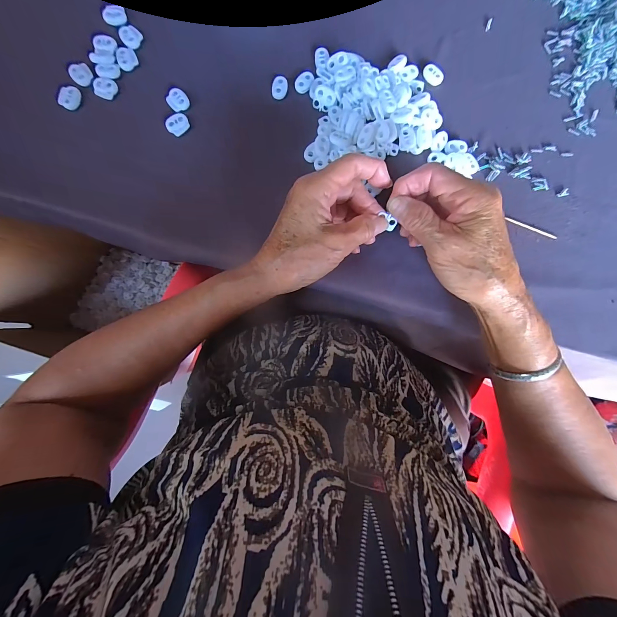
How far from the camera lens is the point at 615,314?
0.981ft

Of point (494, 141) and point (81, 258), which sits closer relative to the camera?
point (494, 141)

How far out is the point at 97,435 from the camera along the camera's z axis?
0.24 meters

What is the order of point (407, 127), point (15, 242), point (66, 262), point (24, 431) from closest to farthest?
point (24, 431)
point (407, 127)
point (15, 242)
point (66, 262)

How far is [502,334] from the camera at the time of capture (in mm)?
235

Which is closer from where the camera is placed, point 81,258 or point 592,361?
point 592,361

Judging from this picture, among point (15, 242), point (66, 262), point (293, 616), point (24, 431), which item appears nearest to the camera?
point (293, 616)

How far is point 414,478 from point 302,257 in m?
0.17

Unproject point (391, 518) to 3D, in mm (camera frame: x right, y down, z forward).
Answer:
(48, 122, 165)

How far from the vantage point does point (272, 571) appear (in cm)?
12.7

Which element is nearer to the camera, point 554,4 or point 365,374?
point 365,374

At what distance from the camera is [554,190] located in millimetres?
302

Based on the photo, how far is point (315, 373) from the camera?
26.2 cm

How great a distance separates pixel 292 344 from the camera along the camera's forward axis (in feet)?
0.96

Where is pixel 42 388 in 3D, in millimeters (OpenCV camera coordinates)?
(-216, 65, 231)

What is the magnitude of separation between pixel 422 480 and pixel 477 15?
1.514 feet

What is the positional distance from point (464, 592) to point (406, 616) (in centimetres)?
3.7

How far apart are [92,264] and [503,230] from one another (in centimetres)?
89.5

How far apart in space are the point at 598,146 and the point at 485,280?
0.25 metres

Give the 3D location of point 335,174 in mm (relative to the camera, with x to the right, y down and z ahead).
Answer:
(20, -100, 214)

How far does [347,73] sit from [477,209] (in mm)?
201

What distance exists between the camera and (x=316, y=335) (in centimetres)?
29.9

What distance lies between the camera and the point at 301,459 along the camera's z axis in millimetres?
179
